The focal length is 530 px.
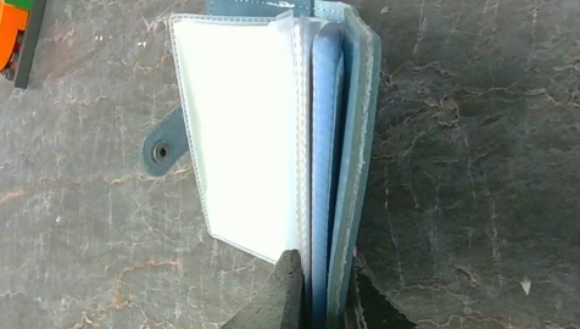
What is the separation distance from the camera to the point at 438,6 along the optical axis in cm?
17.8

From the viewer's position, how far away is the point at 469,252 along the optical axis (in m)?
0.159

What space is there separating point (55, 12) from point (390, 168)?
0.351 m

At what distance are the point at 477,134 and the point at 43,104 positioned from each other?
370 mm

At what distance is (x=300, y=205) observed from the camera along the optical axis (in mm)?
106

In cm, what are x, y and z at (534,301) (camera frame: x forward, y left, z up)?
(14.2, -6.9, -3.9)

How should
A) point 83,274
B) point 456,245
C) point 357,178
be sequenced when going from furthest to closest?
point 83,274, point 456,245, point 357,178

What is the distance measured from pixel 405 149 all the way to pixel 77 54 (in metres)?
0.295

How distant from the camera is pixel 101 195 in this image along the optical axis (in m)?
0.342

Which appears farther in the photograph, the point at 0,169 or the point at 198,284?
the point at 0,169

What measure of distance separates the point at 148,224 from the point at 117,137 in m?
0.069

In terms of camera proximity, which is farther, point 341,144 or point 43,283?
point 43,283

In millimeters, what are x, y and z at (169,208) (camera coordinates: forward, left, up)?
(283, 63, -24)

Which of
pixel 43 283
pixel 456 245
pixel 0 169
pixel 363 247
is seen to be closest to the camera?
pixel 456 245

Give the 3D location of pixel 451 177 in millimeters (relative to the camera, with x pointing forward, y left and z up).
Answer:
(166, -52, -4)

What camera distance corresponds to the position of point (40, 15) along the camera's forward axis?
1.475ft

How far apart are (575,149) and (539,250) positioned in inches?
1.18

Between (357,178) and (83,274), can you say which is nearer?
(357,178)

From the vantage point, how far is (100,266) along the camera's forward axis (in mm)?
333

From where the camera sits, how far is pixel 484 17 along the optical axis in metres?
0.165

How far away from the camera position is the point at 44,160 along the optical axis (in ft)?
1.367

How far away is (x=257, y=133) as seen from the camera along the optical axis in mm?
170

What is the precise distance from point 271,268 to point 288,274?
10.4 centimetres
